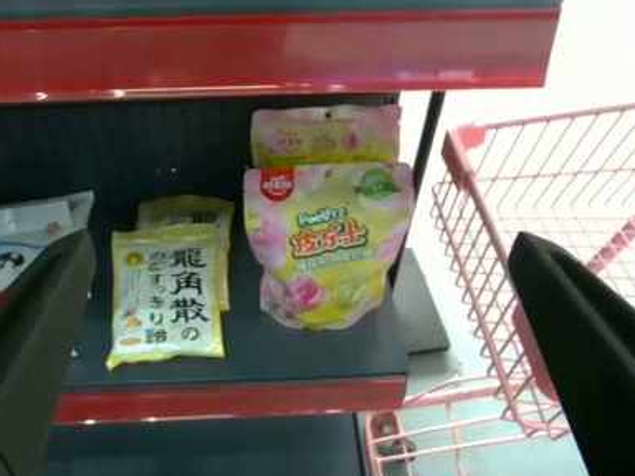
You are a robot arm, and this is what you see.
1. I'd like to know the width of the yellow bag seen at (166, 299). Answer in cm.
12.1cm
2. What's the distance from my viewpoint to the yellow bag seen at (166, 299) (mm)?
637mm
